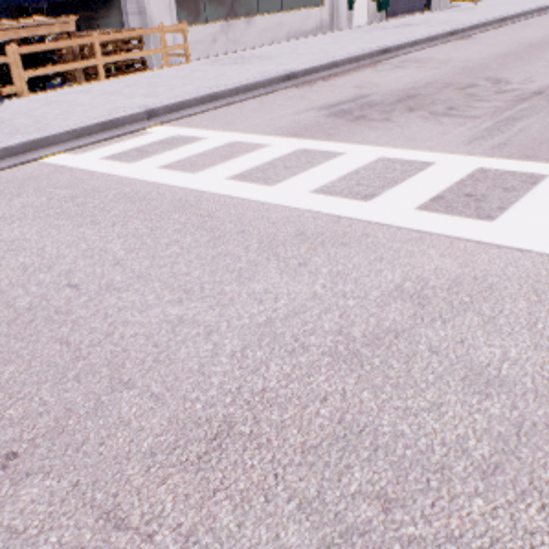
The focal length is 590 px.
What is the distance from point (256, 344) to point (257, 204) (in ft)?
10.6

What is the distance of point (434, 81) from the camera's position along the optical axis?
47.9 feet

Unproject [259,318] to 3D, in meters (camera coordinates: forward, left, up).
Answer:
(4.66, 0.14, -0.38)

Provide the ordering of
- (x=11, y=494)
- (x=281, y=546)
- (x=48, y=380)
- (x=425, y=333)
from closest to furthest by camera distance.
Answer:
(x=281, y=546)
(x=11, y=494)
(x=48, y=380)
(x=425, y=333)

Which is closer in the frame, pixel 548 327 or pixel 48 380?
pixel 48 380

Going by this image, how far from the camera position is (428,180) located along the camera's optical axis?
7710mm

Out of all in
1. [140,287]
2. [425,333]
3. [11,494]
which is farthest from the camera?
[140,287]

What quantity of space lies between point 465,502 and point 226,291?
9.25 ft

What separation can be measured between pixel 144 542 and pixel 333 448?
1.16 meters

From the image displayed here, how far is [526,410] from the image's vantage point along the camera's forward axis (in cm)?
352

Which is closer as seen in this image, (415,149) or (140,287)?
(140,287)

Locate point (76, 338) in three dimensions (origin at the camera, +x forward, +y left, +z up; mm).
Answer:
(4487, 1577, -523)

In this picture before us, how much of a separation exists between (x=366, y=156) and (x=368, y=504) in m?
6.71

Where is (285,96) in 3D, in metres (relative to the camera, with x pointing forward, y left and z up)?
(14.25, -0.17, 4.00)

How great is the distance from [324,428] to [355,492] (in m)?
0.53

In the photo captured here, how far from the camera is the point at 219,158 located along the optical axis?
9.38 metres

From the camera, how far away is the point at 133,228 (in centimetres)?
672

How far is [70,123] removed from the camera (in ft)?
37.6

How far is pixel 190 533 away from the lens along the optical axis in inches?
107

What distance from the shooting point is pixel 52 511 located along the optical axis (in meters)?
2.86

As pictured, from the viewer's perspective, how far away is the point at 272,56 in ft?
65.0

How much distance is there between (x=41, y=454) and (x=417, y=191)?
5467 millimetres

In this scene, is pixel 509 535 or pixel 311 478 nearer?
pixel 509 535
